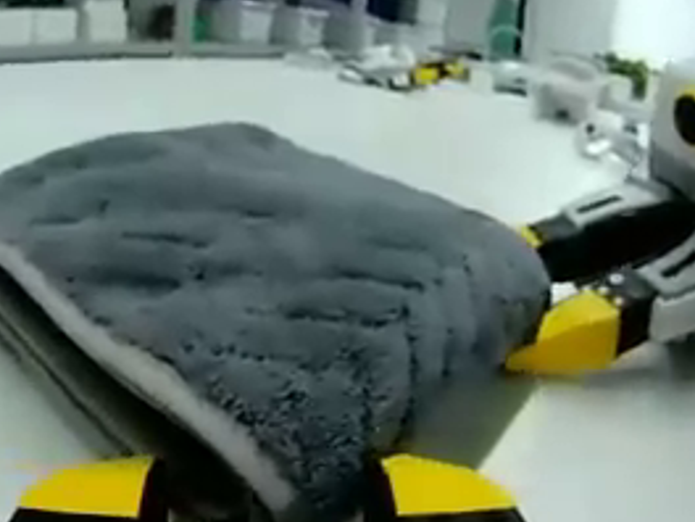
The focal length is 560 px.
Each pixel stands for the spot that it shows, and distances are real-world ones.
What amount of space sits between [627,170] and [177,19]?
7.544 feet

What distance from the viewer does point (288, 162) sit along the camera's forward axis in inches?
9.59

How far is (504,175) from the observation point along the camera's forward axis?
0.560 m

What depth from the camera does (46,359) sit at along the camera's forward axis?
14.2 centimetres

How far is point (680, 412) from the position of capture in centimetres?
20.8

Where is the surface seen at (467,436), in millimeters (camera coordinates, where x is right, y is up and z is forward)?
(42, -60, 184)

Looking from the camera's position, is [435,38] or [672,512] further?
[435,38]

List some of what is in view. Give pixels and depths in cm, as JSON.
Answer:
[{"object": "thick grey plush towel", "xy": [254, 278], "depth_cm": 14.4}]

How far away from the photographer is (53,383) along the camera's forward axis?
166mm

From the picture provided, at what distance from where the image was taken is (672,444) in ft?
0.617

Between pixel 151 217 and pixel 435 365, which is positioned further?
pixel 151 217

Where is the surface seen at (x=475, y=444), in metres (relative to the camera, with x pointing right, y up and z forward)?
(0.044, -0.062, 0.181)

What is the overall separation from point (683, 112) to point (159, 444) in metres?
0.267

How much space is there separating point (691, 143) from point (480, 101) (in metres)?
1.033

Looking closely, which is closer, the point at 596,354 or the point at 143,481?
the point at 143,481

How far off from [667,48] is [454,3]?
2.363 meters

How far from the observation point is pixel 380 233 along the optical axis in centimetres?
17.6

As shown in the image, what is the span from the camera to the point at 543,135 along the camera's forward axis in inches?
35.06
